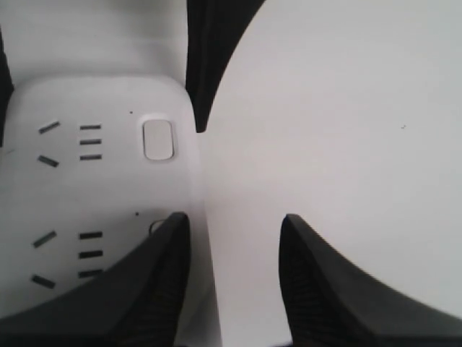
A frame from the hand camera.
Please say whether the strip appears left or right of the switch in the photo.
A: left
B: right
A
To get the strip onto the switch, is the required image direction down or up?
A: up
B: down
A
